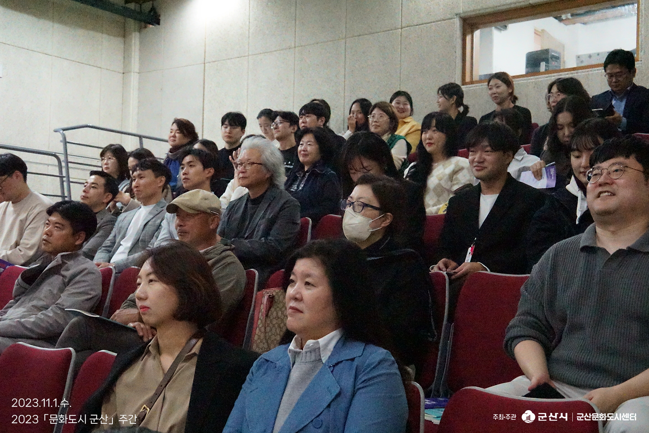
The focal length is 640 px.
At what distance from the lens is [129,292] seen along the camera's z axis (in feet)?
9.04

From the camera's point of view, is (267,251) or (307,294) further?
(267,251)

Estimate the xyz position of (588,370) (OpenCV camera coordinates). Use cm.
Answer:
(65, 38, 158)

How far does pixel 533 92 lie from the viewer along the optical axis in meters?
5.53

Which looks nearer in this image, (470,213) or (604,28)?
(470,213)

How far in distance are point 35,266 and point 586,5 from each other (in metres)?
4.74

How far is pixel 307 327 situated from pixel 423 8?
5.34 meters

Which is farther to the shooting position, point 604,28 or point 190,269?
point 604,28

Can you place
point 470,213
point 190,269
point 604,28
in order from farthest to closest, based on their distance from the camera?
point 604,28, point 470,213, point 190,269

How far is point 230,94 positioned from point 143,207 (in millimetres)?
4347

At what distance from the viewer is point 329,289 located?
158 cm

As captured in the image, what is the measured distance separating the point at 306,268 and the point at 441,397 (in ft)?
3.13

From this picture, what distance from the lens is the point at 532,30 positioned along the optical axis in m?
5.64

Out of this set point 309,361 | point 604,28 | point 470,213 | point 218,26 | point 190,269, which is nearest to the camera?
point 309,361

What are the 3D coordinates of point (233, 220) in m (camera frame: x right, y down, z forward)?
(-0.48, 0.02, 3.35)

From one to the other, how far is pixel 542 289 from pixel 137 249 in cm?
244

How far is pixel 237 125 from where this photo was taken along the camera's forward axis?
5.44 m

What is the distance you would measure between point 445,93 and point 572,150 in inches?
118

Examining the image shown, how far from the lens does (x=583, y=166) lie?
7.57 feet

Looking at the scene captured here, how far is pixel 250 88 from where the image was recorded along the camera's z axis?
765cm

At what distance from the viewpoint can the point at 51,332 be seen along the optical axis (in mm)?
2580

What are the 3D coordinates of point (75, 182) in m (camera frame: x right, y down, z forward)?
(-2.56, -0.35, 6.55)

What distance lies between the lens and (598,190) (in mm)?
1702
